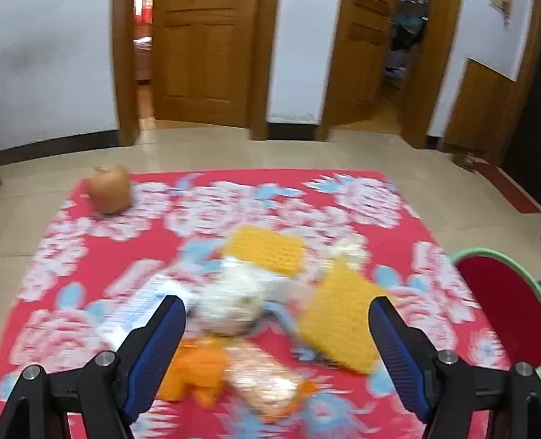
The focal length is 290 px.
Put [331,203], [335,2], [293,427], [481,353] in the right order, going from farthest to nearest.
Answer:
[335,2]
[331,203]
[481,353]
[293,427]

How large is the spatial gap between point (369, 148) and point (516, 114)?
65.40 inches

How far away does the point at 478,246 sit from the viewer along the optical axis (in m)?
1.221

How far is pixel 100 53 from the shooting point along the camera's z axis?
1.271 metres

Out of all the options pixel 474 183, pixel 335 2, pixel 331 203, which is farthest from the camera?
pixel 474 183

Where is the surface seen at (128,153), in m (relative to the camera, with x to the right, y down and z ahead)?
(-0.891, -0.415, 1.623)

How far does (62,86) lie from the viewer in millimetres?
1317

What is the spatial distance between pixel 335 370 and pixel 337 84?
1870 mm

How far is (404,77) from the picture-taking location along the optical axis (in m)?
2.862

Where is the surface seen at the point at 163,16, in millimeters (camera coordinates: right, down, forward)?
(-760, -1420, 1541)

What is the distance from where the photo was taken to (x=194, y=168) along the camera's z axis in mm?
1526

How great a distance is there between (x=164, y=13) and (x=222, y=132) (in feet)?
3.297

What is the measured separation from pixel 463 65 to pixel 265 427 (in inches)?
99.63

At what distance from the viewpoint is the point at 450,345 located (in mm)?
238

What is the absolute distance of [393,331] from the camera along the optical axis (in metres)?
0.087

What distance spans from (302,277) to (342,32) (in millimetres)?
1735

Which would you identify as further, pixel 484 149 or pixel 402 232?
pixel 484 149

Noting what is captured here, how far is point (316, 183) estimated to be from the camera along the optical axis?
457mm

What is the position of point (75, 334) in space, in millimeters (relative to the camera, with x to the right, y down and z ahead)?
(-190, 109, 215)

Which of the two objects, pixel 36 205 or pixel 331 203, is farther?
pixel 36 205

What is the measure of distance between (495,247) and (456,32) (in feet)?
5.213

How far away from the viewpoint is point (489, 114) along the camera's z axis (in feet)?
6.271

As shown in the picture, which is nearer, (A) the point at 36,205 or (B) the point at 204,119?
(A) the point at 36,205
